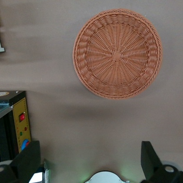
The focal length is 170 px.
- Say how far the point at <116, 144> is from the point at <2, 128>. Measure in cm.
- 42.3 cm
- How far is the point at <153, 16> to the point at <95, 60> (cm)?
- 25.0 cm
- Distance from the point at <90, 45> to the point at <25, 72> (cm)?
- 26.4 cm
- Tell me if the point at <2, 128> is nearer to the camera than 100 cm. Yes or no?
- Yes
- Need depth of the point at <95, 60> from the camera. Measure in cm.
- 61.1 cm
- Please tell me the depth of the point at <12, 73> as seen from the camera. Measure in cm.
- 66.5 cm
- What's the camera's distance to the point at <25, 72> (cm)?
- 66.0 cm
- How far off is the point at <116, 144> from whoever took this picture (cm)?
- 70.7 cm
